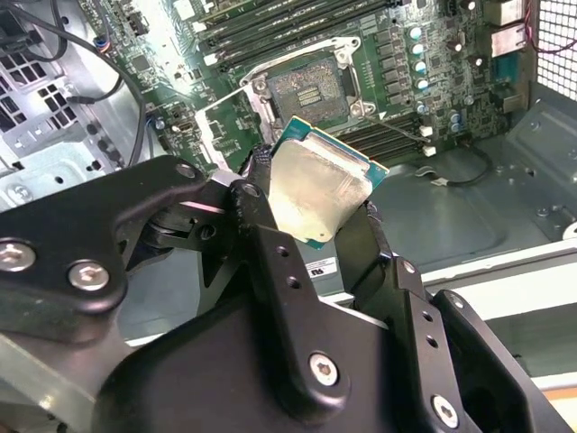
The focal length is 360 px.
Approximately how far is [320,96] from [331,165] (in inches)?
7.23

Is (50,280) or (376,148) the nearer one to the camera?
(50,280)

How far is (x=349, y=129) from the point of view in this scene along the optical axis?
1.055ft

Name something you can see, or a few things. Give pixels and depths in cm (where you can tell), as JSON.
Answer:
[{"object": "cpu cover", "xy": [221, 122], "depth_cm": 32.0}, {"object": "thin wire locking lever", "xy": [398, 131]}]

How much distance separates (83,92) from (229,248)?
292 millimetres

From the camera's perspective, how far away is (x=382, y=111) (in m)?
0.312

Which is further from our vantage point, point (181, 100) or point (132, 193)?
point (181, 100)

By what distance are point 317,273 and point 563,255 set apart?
0.154 m

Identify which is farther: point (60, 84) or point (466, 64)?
point (60, 84)

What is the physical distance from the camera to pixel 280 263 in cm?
8.3

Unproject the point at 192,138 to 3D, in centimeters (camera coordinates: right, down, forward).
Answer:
(-8.7, -7.1, 33.0)

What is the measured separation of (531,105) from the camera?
27.1 centimetres

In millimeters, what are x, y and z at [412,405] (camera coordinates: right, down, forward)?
(23, 36, 66)

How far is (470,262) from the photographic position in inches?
8.51

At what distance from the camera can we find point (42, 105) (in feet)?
0.952

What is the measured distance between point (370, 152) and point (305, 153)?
212 millimetres

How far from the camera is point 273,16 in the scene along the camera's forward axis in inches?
10.56

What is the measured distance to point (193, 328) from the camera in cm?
6.6
